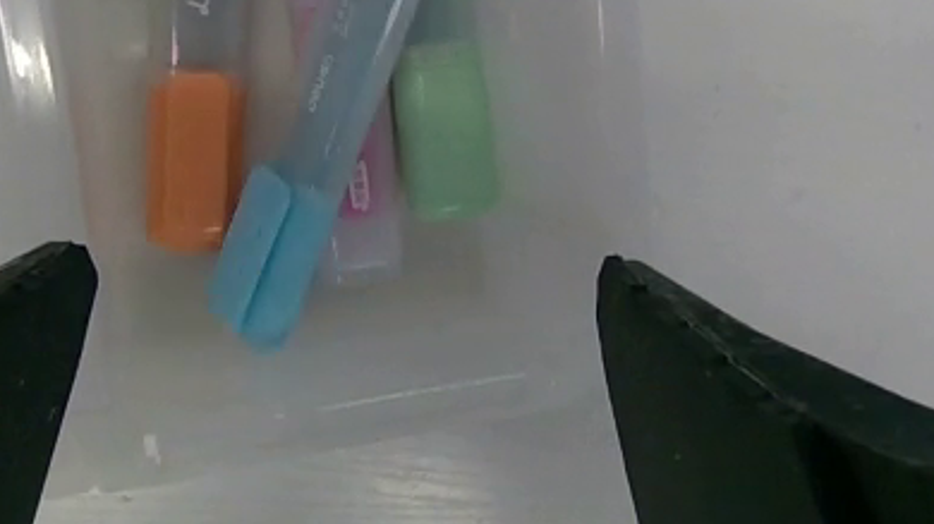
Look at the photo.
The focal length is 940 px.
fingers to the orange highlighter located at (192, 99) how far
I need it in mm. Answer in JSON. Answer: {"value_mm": 91}
